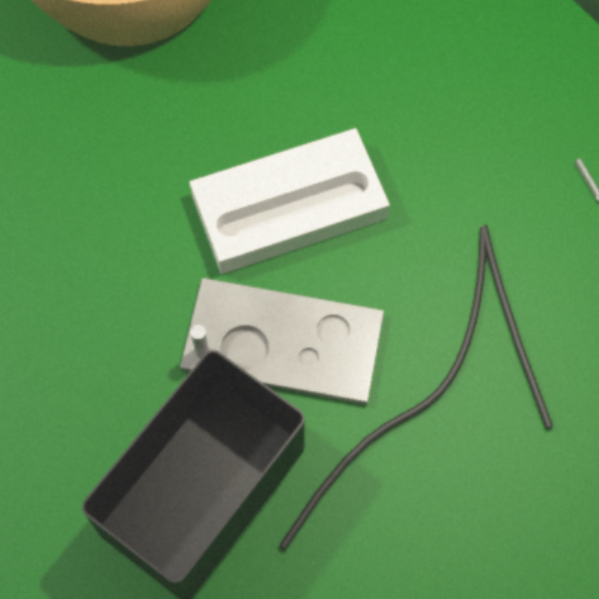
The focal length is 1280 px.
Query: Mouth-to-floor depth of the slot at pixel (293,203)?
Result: ~22 mm.
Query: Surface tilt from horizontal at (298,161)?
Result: ~0°.
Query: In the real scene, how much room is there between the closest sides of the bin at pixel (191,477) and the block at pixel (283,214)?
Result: ~93 mm.
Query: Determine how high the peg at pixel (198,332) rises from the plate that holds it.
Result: ~45 mm.
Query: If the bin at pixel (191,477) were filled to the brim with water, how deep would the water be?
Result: ~77 mm.
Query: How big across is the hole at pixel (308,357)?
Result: ~16 mm.
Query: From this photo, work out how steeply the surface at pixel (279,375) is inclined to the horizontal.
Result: ~1°.
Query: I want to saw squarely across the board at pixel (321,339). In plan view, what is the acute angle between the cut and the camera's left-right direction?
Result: ~79°.
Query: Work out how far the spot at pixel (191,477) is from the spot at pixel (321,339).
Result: ~148 mm.
